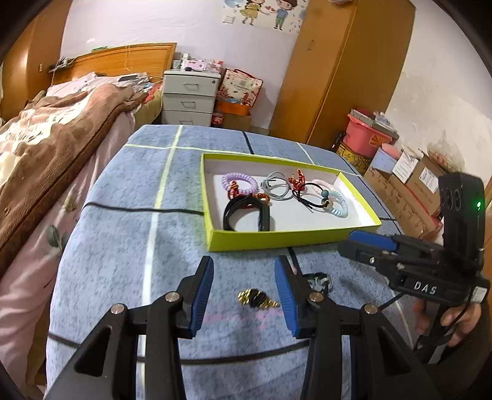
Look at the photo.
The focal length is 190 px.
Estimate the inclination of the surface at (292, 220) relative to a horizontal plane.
2°
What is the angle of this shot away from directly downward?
52°
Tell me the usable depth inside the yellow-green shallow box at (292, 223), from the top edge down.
3.0 cm
